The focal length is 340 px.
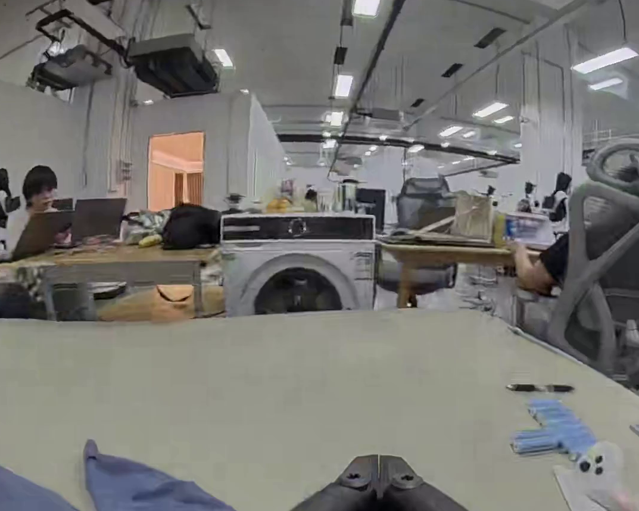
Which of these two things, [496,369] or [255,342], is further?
[255,342]

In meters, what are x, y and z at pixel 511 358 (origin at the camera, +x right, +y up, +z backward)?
(0.402, -0.210, -0.607)

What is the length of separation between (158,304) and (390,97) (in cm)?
856.9

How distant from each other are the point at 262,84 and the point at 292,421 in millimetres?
8696

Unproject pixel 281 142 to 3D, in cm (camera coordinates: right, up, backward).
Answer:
(-99.0, 283.2, -829.3)

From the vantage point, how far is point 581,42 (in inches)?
182.05

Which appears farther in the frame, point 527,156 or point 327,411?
point 527,156

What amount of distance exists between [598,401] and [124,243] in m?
1.64

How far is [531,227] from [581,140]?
5714 mm

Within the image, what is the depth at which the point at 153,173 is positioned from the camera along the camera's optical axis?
6049 mm

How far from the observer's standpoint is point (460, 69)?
7342mm

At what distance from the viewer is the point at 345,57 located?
717.8 cm

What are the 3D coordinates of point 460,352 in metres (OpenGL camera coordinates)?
(0.297, -0.202, -0.651)

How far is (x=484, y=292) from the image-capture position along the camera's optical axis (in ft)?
11.60

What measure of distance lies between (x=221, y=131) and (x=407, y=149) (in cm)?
442.1

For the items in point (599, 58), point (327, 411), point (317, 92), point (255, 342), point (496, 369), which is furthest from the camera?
point (317, 92)

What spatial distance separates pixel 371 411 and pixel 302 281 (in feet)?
2.95

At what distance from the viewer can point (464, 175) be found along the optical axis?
7765 millimetres

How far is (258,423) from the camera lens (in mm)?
429

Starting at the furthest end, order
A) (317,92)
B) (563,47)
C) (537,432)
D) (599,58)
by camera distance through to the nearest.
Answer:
(317,92) → (563,47) → (599,58) → (537,432)

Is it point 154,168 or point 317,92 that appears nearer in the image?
point 154,168

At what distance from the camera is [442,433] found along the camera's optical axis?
381 mm

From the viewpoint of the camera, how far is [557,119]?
5045mm
